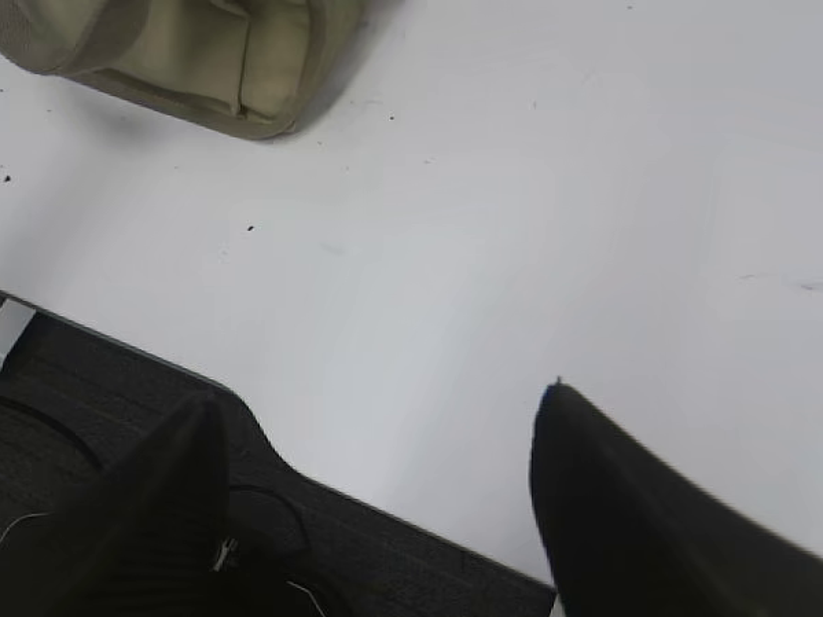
Operator: Based on this wrist cam shot, is the bag at [235, 68] left of where the TCP is now?
Robot: yes
Operator: Compute the distance along the gripper's forward axis from the finger tips to the bag at [235, 68]. Round it.
Robot: about 28 centimeters
